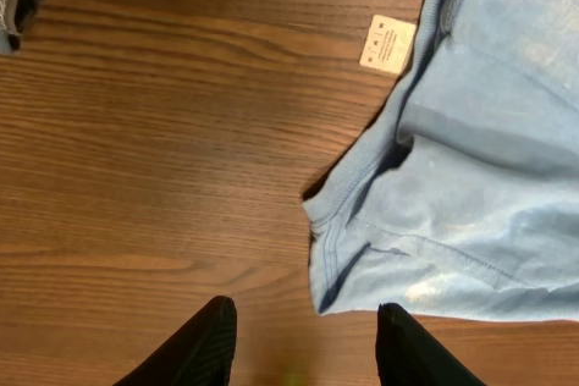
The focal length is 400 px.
1. If this photo were printed as a transparency, would the small white tag near (390,33) appear on the left or right when viewed face-up?
right
2. If the blue fabric near (501,210) were shoved to the right across the picture, would it head toward the middle or the edge?
the edge
